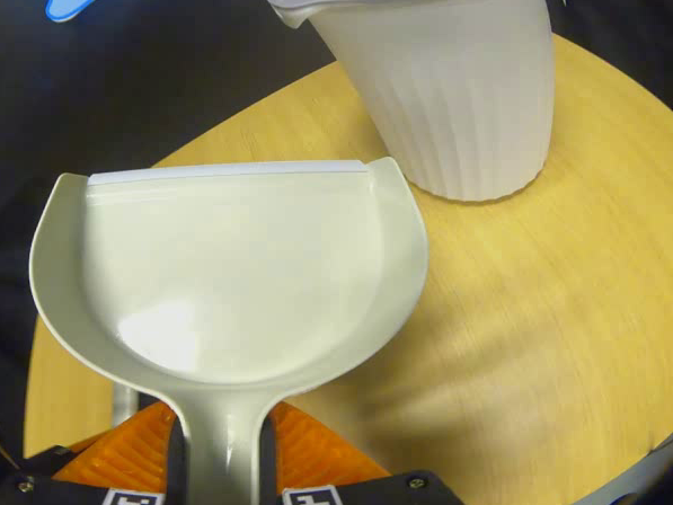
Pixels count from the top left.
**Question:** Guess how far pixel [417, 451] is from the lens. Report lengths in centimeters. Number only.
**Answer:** 26.3

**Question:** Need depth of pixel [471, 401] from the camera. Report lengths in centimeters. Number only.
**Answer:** 27.4

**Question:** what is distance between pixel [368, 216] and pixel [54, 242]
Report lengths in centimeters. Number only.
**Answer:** 16.0

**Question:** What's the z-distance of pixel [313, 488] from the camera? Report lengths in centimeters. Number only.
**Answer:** 7.6

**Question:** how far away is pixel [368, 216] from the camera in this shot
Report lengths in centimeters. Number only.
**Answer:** 18.9

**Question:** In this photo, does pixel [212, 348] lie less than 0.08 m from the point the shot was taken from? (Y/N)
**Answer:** N.

